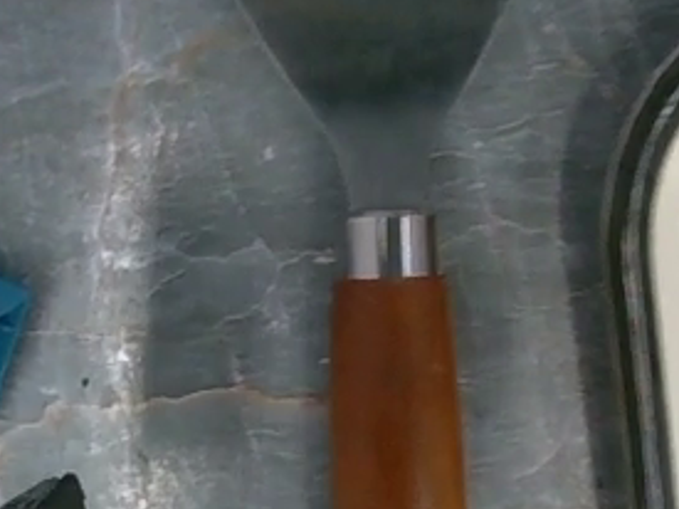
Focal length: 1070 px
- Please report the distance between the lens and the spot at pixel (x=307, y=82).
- 8.0 inches
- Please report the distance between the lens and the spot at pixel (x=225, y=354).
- 8.2 inches
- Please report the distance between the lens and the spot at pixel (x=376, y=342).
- 7.3 inches
